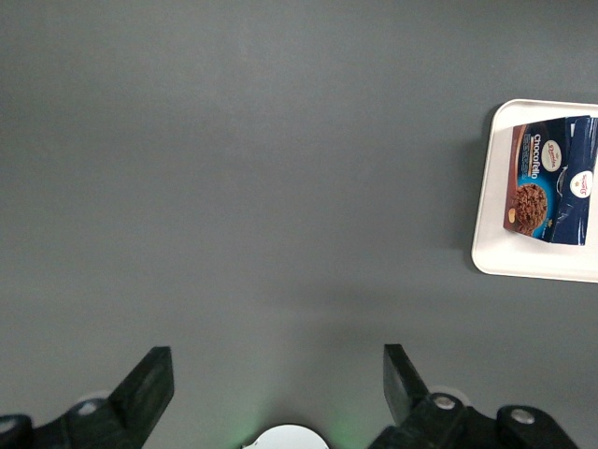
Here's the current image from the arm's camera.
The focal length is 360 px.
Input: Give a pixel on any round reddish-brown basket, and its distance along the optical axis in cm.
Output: not in the image
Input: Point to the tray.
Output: [533, 261]
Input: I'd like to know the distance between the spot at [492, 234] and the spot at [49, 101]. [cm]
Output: 70.4 cm
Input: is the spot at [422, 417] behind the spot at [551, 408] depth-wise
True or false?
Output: false
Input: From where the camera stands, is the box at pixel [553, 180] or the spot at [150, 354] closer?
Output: the spot at [150, 354]
